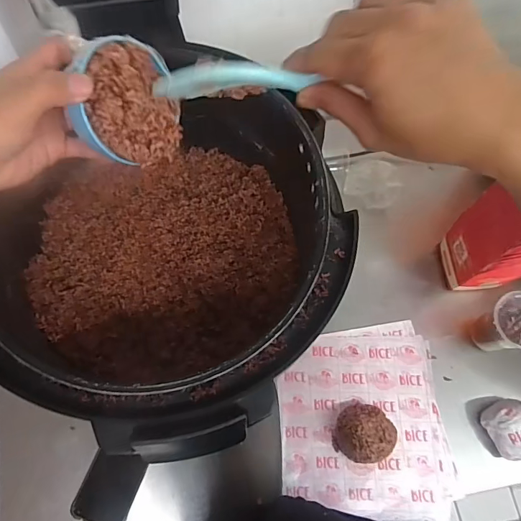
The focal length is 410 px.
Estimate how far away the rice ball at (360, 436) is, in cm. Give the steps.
Edges: (331, 434), (397, 434)
Real size ≈ 9.9 cm
Size in the image = 397 − 331 = 66 px
Depth = focal length × real size / size in the image = 410 × 9.9 / 66 = 61.5 cm
